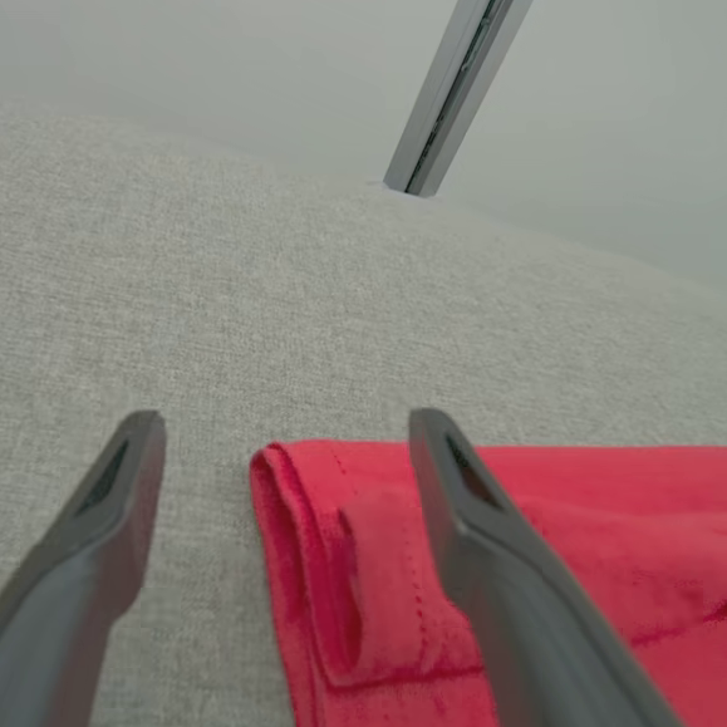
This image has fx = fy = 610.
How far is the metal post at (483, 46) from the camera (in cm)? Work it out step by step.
Actual size ~ 6.9 cm
Endpoints: (445, 29), (506, 57)
Apparent size = sqrt((506 - 445)**2 + (57 - 29)**2) = 67 px
Distance = focal length * actual size / apparent size = 610 * 6.9 / 67 = 62.8 cm
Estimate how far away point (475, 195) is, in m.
0.719
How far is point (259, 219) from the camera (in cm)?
26.5
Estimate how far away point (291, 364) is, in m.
0.194
